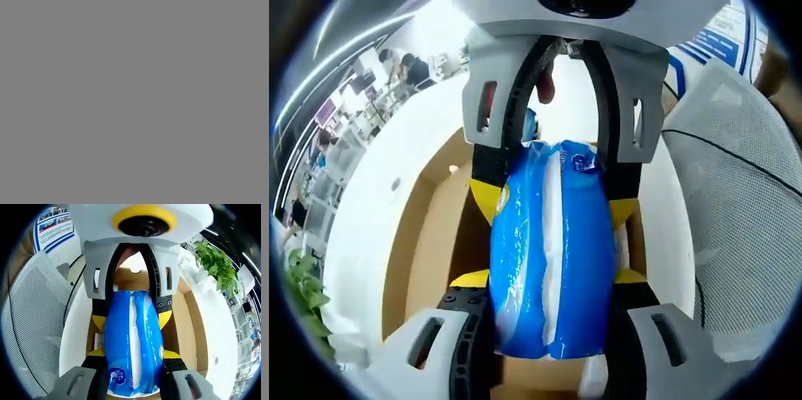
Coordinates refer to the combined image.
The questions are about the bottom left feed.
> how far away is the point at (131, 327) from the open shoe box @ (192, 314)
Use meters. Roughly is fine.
0.27 meters
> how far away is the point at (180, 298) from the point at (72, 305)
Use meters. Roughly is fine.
0.35 meters
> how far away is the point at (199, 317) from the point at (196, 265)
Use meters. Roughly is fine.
0.82 meters
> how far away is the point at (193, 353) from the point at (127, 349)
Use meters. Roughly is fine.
0.24 meters
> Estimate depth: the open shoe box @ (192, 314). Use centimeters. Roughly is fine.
25 centimeters
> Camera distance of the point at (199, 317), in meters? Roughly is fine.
0.23 meters
